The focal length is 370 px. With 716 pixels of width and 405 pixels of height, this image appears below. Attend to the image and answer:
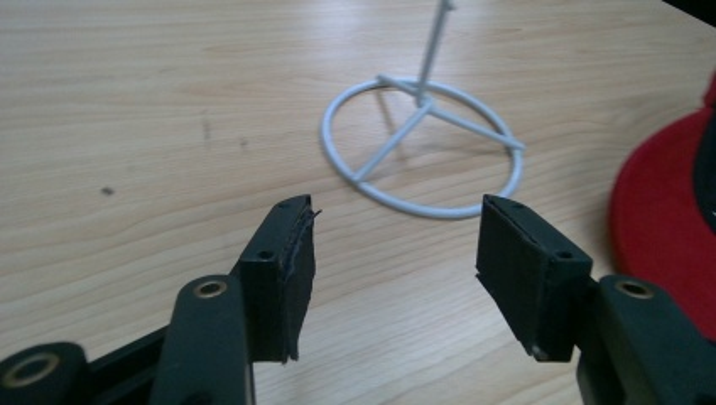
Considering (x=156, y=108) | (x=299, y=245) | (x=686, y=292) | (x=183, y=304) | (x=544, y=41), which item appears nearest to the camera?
(x=183, y=304)

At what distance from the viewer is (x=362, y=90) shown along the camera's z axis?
0.28 metres

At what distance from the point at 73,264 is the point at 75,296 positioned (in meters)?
0.02

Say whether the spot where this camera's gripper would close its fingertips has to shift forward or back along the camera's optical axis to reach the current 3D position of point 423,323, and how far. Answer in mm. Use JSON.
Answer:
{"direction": "forward", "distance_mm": 57}

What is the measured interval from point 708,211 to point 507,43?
236mm

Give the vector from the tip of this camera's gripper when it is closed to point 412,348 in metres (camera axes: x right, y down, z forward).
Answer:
(0.015, 0.057, 0.049)

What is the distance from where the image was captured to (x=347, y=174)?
0.22 metres

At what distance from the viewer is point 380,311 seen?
171 mm

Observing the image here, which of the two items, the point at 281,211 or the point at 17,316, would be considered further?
the point at 17,316

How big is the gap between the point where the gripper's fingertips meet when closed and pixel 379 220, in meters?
0.09

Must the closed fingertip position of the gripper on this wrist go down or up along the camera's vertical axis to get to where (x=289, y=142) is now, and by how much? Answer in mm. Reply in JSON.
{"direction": "up", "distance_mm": 46}

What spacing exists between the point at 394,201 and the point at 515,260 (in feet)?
0.42

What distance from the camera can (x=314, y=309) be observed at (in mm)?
168

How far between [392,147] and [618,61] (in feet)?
1.05

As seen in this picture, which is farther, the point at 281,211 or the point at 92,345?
the point at 92,345

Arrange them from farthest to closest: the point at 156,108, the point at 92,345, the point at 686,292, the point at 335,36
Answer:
the point at 335,36, the point at 156,108, the point at 686,292, the point at 92,345

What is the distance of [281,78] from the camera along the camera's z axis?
281mm

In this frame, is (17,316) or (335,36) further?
(335,36)

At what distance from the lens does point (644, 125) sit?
1.002 ft

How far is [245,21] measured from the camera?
333 mm

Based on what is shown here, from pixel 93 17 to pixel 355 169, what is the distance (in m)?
0.27

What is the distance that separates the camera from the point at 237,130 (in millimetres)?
238

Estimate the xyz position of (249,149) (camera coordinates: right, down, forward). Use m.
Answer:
(-0.068, -0.033, 0.228)

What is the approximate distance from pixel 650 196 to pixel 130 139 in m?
0.31

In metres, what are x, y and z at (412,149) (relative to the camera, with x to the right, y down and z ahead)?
(0.037, -0.036, 0.247)

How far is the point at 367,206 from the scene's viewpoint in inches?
8.28

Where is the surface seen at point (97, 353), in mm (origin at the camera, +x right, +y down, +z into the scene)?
(-104, 60, 145)
